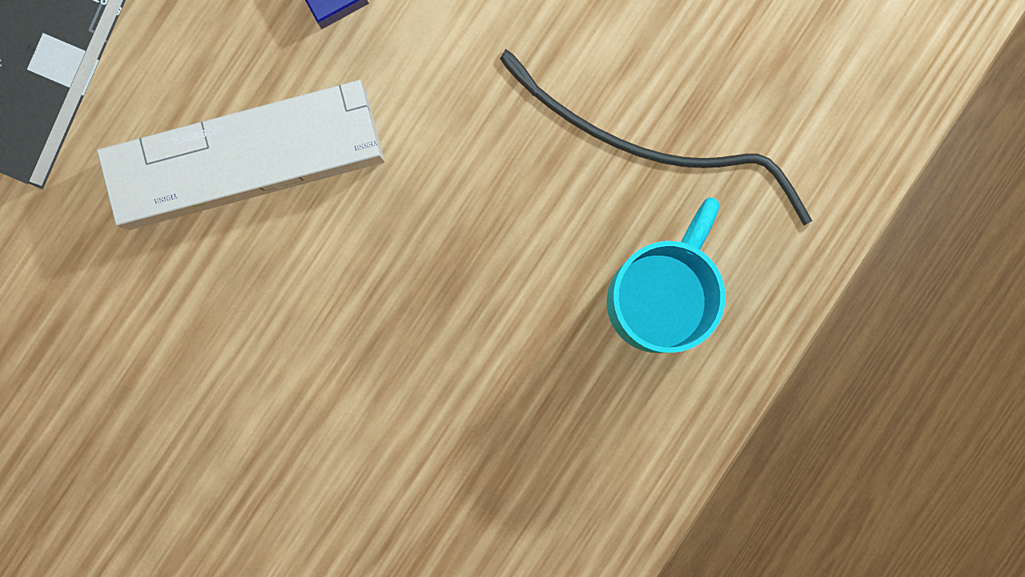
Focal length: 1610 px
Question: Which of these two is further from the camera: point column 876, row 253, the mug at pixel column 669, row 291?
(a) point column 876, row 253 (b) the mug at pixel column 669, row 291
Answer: a

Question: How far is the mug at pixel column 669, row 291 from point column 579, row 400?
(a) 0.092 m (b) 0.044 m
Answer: a

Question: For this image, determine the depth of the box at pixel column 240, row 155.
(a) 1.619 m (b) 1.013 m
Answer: b

